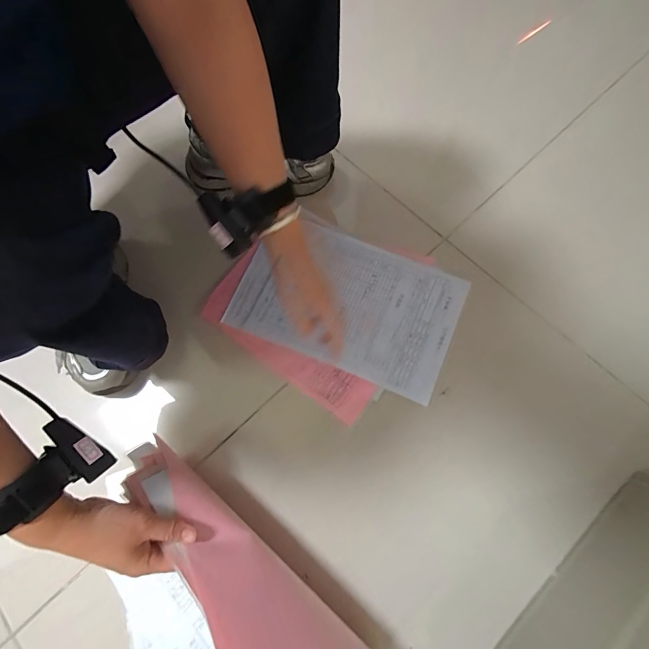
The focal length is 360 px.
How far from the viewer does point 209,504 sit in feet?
1.354

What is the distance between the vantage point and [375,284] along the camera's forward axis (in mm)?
570

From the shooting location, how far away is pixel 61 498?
0.327 meters

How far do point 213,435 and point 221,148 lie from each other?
0.372 m

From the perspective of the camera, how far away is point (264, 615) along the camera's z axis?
34.3cm

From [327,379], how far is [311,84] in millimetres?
388

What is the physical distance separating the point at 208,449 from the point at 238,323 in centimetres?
18.8

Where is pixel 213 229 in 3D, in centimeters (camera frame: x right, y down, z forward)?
(-11.8, -10.0, 37.9)

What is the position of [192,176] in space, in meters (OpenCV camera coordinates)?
(-0.229, -0.256, 0.619)

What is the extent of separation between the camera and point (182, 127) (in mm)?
611

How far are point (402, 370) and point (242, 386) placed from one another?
0.237 meters

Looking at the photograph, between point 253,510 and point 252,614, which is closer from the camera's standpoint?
point 252,614

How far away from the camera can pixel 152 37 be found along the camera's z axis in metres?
0.278

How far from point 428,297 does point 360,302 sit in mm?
106

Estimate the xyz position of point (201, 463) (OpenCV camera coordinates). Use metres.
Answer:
(-0.170, 0.192, 0.494)

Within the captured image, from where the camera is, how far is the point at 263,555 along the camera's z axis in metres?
0.395

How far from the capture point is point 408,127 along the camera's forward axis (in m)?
1.897

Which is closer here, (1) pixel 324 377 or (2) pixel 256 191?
(2) pixel 256 191

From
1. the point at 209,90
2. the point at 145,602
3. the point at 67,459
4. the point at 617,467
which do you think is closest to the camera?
the point at 209,90

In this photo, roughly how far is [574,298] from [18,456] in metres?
1.081

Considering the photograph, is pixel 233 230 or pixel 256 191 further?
pixel 233 230

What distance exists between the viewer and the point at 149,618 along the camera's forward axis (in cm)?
43.4

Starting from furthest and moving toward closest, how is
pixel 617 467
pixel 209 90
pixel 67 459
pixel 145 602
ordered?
1. pixel 617 467
2. pixel 145 602
3. pixel 67 459
4. pixel 209 90
